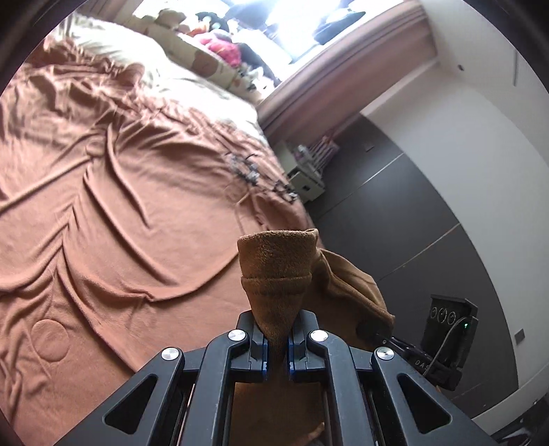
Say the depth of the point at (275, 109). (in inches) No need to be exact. 56in.
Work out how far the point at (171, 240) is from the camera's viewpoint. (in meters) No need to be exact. 0.36m.
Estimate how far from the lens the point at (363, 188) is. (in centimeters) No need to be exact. 162cm.
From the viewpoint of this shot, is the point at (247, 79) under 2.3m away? Yes.
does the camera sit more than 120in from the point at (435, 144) No.
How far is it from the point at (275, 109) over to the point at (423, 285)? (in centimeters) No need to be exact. 161cm.
